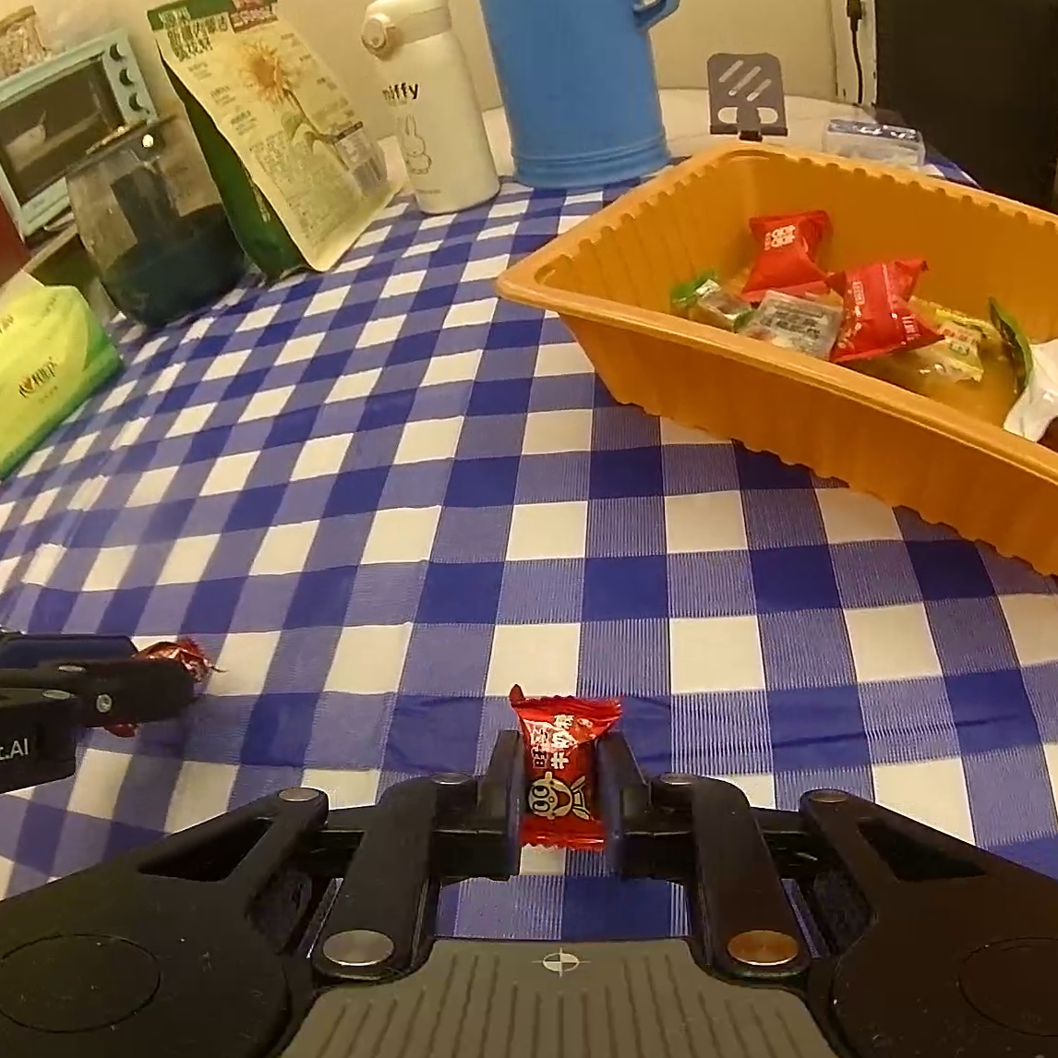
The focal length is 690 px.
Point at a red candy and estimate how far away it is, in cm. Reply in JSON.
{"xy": [559, 729], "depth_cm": 14.0}
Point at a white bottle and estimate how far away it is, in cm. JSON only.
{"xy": [410, 38], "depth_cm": 36.5}
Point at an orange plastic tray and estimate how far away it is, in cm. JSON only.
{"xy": [743, 180], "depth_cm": 32.8}
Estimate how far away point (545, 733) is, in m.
0.139
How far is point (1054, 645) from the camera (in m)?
0.183
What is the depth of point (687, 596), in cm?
22.1
